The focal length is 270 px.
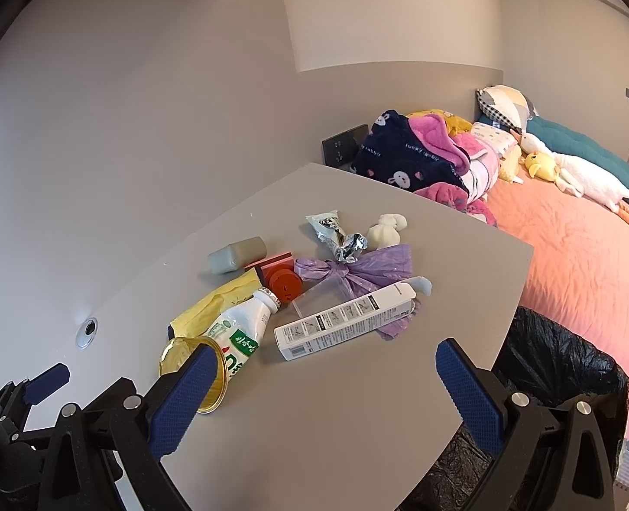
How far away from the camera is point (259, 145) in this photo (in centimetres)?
48.3

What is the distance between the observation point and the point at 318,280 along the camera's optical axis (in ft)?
1.083

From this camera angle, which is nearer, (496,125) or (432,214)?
(432,214)

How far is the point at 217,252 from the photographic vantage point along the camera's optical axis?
0.337 metres

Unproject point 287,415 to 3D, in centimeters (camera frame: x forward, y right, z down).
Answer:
(21.4, -2.6, 14.8)

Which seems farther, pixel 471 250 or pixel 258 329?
pixel 471 250

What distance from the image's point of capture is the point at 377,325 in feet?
0.857

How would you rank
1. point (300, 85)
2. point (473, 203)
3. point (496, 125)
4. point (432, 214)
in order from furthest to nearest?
1. point (496, 125)
2. point (473, 203)
3. point (300, 85)
4. point (432, 214)

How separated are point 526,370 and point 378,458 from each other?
1.276 ft

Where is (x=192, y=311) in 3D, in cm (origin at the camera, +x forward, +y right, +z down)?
(28.8, -14.7, 6.5)

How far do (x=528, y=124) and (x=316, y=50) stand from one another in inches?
63.10

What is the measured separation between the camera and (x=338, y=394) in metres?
0.223

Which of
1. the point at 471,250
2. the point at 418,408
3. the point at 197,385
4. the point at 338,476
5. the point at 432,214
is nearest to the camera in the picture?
the point at 197,385

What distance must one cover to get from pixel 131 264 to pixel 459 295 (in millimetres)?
506

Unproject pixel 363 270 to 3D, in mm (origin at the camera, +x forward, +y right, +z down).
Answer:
(310, 57, 17)

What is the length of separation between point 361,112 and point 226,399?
27.50 inches

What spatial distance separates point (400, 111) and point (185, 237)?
0.743m

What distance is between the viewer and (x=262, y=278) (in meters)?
0.307

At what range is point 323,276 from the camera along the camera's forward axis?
303 mm

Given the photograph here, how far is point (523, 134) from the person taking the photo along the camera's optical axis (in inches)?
42.40

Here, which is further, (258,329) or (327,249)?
(327,249)

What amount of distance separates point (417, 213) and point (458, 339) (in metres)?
0.220

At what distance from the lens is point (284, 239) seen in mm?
399
